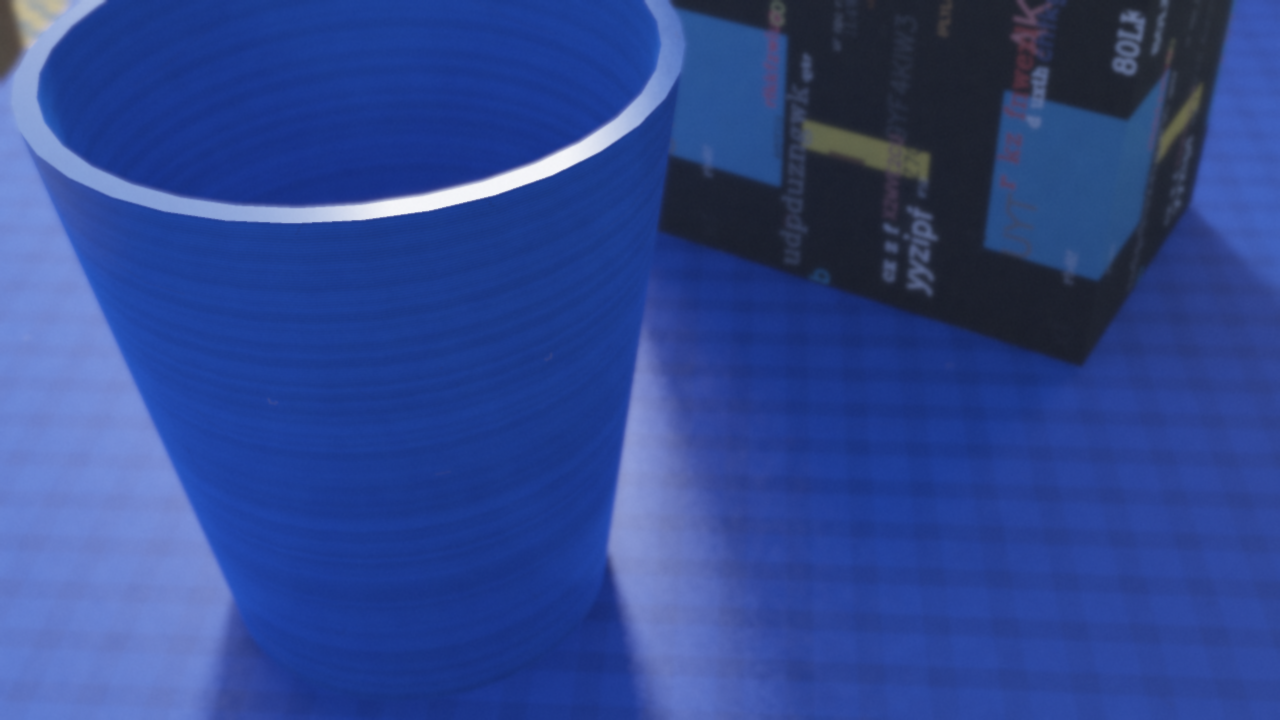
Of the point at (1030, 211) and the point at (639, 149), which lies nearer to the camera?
the point at (639, 149)
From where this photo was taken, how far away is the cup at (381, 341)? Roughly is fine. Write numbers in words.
eighteen centimetres
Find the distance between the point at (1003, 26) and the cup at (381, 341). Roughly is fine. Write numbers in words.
thirteen centimetres
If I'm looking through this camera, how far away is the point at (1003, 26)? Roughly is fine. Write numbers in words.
twenty-six centimetres
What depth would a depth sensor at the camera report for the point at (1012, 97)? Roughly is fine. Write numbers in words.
twenty-seven centimetres
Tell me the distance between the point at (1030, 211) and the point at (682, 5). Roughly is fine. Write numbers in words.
seven centimetres
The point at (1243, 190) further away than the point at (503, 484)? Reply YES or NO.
YES
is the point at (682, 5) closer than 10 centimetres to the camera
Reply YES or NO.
NO
